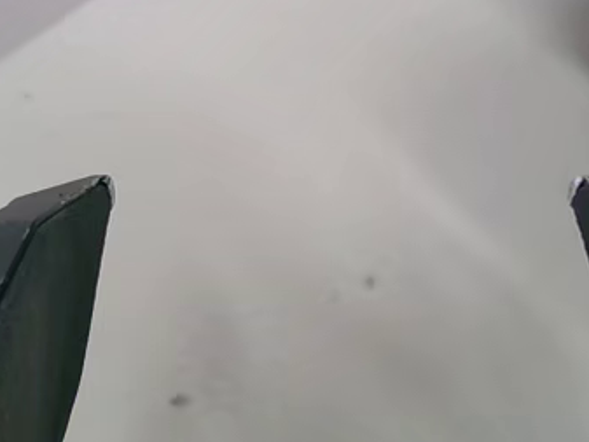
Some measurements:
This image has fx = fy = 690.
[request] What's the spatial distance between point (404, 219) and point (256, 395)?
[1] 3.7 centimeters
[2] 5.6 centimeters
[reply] [2]
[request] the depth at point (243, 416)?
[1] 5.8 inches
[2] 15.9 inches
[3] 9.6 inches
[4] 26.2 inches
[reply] [1]
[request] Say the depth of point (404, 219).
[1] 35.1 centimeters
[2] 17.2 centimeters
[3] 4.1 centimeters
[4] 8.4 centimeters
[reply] [2]
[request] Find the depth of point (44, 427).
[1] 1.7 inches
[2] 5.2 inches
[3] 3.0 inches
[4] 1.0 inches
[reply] [3]
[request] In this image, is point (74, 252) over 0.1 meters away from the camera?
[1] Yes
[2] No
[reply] [2]
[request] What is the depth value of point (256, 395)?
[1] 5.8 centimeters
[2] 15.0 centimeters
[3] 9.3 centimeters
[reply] [2]
